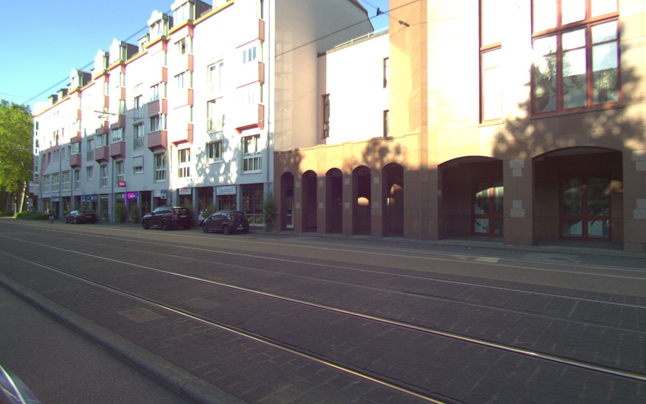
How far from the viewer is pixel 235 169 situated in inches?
1024

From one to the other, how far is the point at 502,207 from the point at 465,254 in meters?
7.66

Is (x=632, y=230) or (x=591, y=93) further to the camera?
(x=591, y=93)

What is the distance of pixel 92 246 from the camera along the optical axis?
11895 mm

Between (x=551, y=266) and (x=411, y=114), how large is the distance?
10532 mm

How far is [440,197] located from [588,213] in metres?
5.96

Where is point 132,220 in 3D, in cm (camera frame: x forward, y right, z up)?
(3536, -1826, -170)

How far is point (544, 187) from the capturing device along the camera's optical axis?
55.7 feet

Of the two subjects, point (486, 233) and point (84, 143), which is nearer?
point (486, 233)

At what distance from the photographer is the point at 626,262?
10.9 metres

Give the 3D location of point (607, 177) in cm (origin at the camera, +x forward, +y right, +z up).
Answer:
(1585, 1168, 99)

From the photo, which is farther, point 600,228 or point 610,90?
point 600,228

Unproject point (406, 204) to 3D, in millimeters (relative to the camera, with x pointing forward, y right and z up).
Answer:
(21099, 4643, -117)

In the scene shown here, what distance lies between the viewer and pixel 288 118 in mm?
24726

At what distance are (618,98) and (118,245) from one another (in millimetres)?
17406

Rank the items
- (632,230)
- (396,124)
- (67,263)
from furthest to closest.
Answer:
(396,124) → (632,230) → (67,263)

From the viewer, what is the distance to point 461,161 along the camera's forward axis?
1925cm

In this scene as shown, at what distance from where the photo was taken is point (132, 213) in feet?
115

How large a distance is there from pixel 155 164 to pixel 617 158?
32.8 meters

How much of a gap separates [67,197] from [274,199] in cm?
4229

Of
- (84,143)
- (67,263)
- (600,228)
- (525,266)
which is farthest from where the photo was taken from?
(84,143)

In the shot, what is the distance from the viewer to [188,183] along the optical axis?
29.9 m

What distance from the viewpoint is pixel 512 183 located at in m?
15.0
